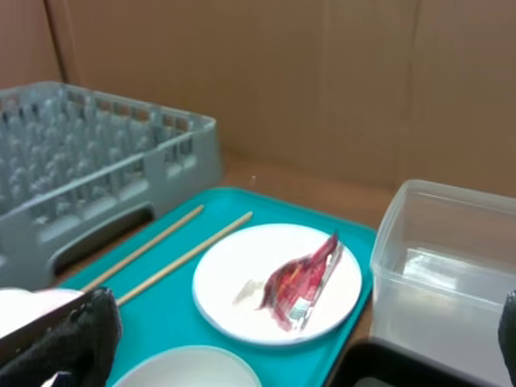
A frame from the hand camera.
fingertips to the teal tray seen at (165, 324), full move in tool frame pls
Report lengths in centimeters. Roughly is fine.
Left: 15 cm, down: 25 cm, forward: 23 cm.
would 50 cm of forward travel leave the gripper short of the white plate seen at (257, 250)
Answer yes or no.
No.
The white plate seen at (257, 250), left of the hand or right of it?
Left.
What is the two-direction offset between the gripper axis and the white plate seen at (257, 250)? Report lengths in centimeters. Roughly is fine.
Left: 7 cm, down: 24 cm.
